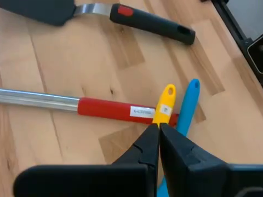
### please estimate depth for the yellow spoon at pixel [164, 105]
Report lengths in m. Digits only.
0.191

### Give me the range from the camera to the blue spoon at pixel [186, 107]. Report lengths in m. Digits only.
0.203

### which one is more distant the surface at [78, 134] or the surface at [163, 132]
surface at [78, 134]

